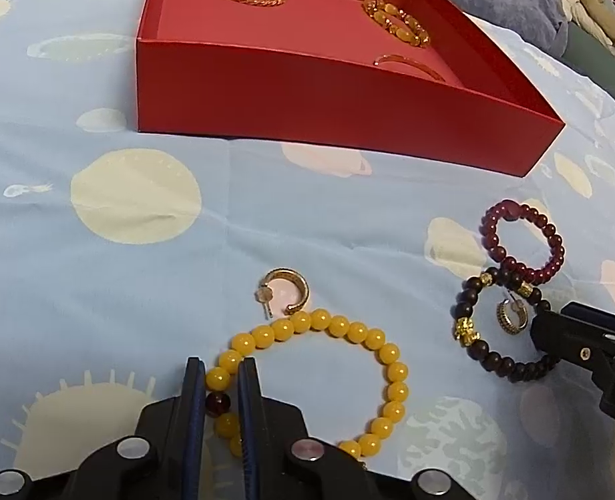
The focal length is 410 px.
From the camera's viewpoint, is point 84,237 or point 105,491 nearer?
point 105,491

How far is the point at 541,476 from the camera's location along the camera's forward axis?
0.447 ft

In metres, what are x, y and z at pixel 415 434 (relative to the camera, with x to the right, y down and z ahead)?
(0.040, 0.063, 0.132)

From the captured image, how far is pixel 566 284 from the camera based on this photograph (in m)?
0.205

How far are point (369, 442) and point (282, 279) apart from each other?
0.216 ft

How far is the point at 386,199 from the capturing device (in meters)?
0.191

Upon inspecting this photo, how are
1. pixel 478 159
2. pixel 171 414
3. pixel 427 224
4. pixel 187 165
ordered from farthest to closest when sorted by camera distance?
1. pixel 478 159
2. pixel 427 224
3. pixel 187 165
4. pixel 171 414

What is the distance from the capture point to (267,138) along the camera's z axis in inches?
7.45

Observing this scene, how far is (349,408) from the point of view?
13.0 cm

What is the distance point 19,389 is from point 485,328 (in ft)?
0.592

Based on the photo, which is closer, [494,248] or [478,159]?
[494,248]

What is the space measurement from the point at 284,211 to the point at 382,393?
0.267 ft

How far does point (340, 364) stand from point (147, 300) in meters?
0.069

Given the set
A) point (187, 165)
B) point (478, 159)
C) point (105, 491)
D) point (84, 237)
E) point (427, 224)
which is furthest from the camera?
point (478, 159)

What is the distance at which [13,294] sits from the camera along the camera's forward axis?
0.113 metres

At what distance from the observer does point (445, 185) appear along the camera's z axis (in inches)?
8.38

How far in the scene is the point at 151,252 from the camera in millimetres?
140

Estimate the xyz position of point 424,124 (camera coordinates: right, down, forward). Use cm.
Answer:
(6.1, -6.3, 19.7)

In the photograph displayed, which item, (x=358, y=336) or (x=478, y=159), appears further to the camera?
(x=478, y=159)

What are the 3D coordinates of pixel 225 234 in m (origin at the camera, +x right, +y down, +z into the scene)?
(-0.031, -0.006, 0.153)

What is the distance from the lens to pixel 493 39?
43.5 centimetres

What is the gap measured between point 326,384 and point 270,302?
3.5 cm

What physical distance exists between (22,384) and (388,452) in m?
0.122
